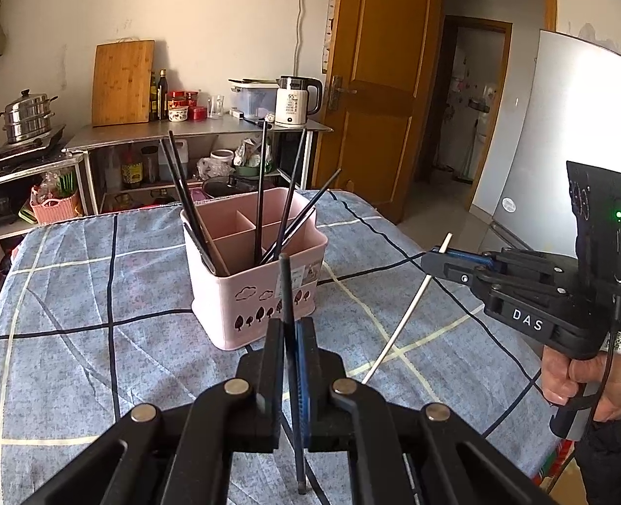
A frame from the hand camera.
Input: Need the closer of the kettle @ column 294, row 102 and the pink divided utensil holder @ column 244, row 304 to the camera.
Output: the pink divided utensil holder
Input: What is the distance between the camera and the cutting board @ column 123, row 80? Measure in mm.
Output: 1080 millimeters
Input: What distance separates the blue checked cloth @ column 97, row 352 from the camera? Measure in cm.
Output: 27.3 centimeters
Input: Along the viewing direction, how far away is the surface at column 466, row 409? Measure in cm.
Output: 29.1 centimeters
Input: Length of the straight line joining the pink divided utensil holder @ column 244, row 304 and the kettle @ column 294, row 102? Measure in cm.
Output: 115.7 centimeters
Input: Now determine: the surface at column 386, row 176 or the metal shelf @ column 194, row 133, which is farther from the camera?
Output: the surface at column 386, row 176
